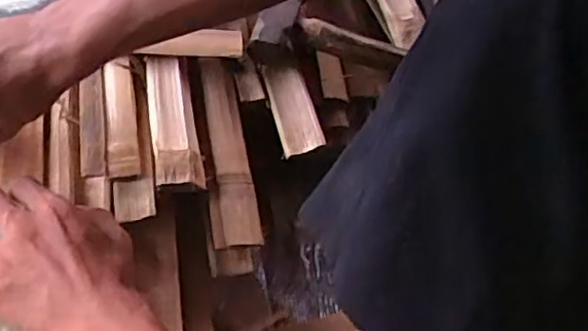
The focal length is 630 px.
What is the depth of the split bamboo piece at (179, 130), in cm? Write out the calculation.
Opposite edges: (166, 57), (181, 184)
Real size ≈ 10.5 cm
Size in pixels = √((181 − 166)² + (184 − 57)²) = 128 px
Distance from the camera = focal length × real size ÷ size in pixels = 630 × 10.5 ÷ 128 = 51.7 cm
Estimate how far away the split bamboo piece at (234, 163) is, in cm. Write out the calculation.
Opposite edges: (213, 58), (244, 246)
Real size ≈ 16.3 cm
Size in pixels = √((244 − 213)² + (246 − 58)²) = 191 px
Distance from the camera = focal length × real size ÷ size in pixels = 630 × 16.3 ÷ 191 = 53.8 cm
